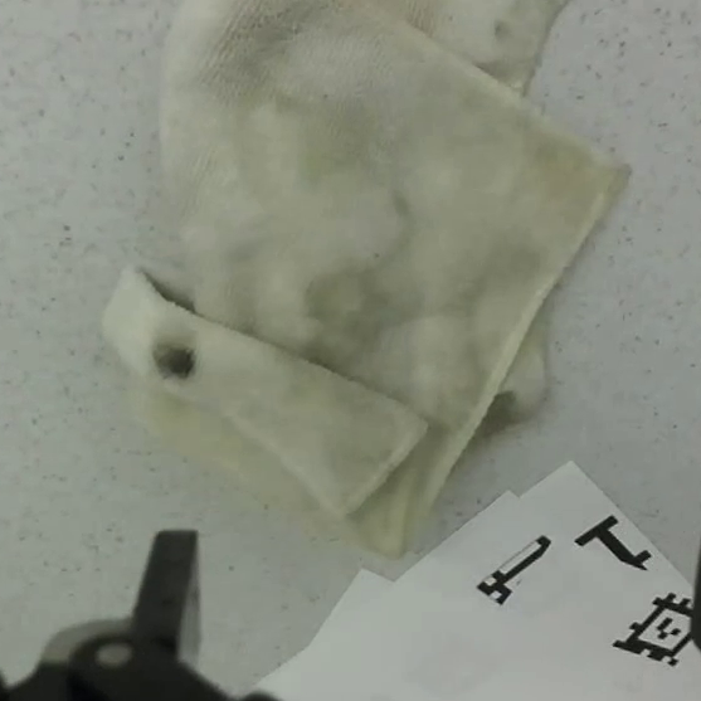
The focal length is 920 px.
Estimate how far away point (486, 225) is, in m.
0.320
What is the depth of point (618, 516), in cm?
41.4
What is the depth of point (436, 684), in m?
0.467
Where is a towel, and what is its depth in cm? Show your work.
Pixel: (386, 203)
Opposite edges: (163, 203), (547, 291)
Size in pixels = sqrt((547 - 163)**2 + (291 - 203)**2) = 394 px
Physical size ~ 14.1 cm
Depth = focal length * physical size / size in pixels = 920 * 14.1 / 394 = 32.9 cm
